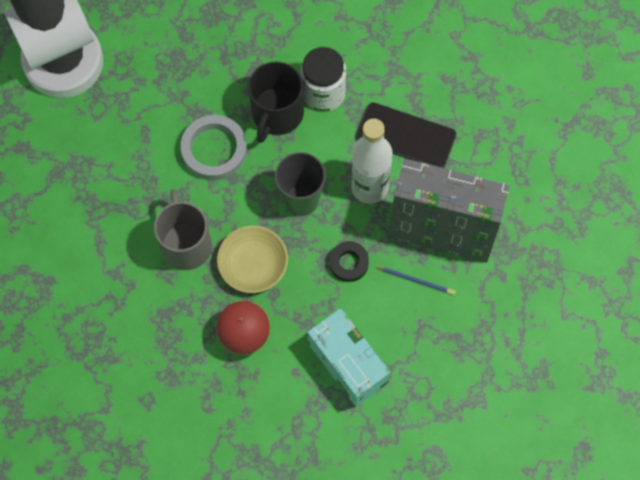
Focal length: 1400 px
Operator: Guess how far the bottle @ (x=371, y=164) is from the lens. No need to be exact. Tell me briefly.
Robot: I'd say 7 feet.
Operator: What's the range from the camera to the point at (x=283, y=21)? No need to be exact. Tell me briefly.
Robot: Approximately 8 feet.
Operator: How far back from the lens is the phone @ (x=412, y=135)? No need to be exact. Tell me briefly.
Robot: About 7 feet from the camera.
